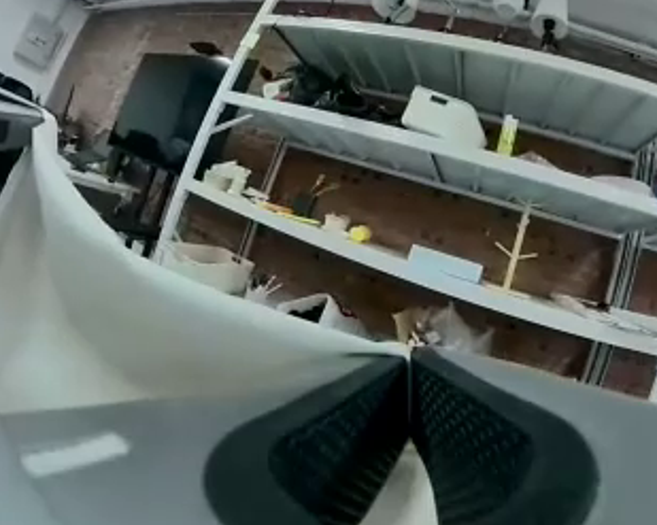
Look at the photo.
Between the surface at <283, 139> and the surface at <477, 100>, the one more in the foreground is the surface at <477, 100>.
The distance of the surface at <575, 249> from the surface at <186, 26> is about eleven feet.
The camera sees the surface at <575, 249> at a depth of four feet.
